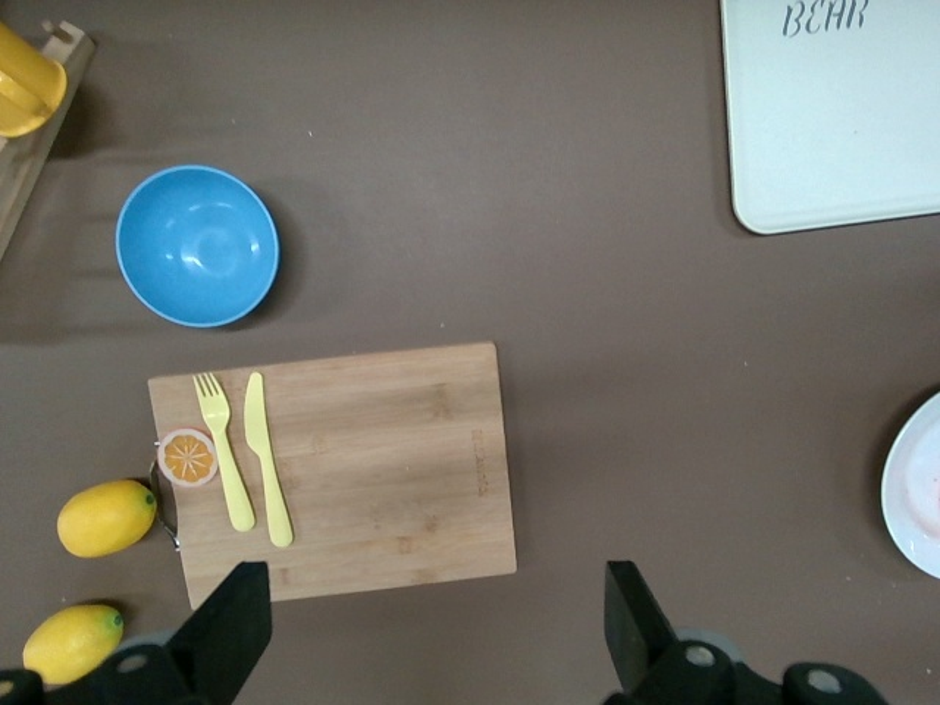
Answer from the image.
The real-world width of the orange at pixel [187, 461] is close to 56 millimeters.
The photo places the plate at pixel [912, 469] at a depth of 592 millimeters.
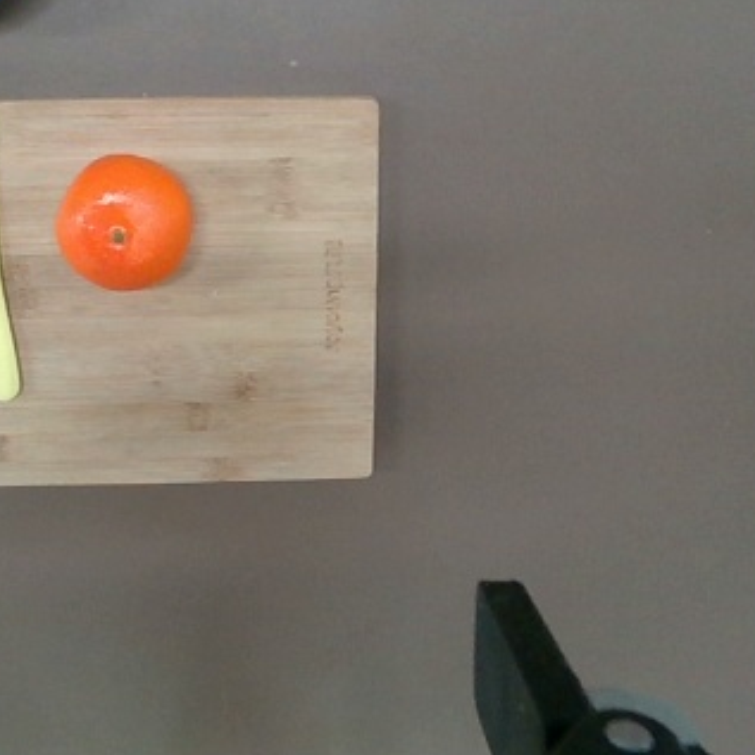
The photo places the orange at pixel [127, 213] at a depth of 490 millimeters.
